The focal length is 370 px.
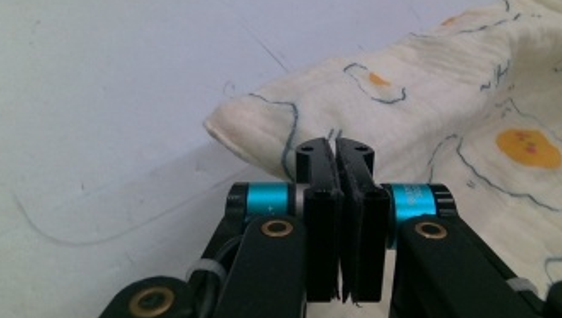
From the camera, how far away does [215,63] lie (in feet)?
0.696

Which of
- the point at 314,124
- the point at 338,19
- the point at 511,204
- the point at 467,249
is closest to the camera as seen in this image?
the point at 467,249

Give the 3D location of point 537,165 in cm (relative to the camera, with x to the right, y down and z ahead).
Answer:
(15.3, 0.4, 21.4)

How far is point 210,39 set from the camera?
0.729ft

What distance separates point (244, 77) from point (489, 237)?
154mm

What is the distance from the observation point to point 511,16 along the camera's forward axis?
0.207 m

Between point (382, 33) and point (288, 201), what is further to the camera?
point (382, 33)

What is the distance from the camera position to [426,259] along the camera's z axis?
63mm

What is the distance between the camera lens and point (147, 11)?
0.745 feet

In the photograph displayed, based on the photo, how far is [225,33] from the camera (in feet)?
0.749

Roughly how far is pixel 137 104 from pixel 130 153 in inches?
1.17

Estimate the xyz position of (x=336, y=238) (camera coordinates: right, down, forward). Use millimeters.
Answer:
(12, 17, 80)

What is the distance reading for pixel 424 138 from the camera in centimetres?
16.6

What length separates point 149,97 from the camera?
0.623 ft

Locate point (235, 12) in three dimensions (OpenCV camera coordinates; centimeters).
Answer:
(-2.9, -9.6, 24.2)

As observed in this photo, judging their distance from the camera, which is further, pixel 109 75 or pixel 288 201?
pixel 109 75

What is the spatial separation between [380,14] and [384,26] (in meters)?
0.014

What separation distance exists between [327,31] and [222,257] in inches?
8.32

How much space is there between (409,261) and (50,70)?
0.642ft

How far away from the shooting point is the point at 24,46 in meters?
0.194

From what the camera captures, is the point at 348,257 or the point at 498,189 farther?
the point at 498,189

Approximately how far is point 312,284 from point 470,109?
139 mm

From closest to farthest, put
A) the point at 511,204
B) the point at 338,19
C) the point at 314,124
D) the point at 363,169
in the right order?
the point at 363,169
the point at 314,124
the point at 511,204
the point at 338,19
